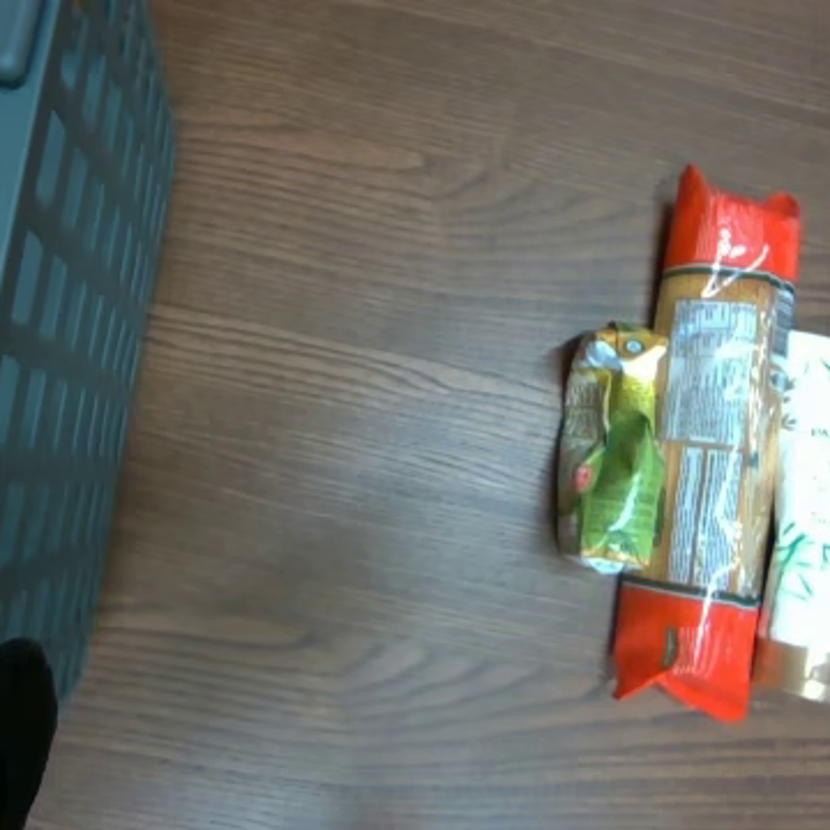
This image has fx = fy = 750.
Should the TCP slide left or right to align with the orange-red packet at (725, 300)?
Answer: Right, no doubt.
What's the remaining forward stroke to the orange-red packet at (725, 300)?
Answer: Around 335 mm forward.
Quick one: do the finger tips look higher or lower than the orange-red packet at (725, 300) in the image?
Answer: The finger tips are lower in the image.
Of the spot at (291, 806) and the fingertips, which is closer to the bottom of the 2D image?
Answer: The spot at (291, 806) is nearer the bottom of the 2D image than the fingertips.
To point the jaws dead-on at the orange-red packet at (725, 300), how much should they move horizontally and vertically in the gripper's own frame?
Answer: Move the gripper 163 mm right and 54 mm down.
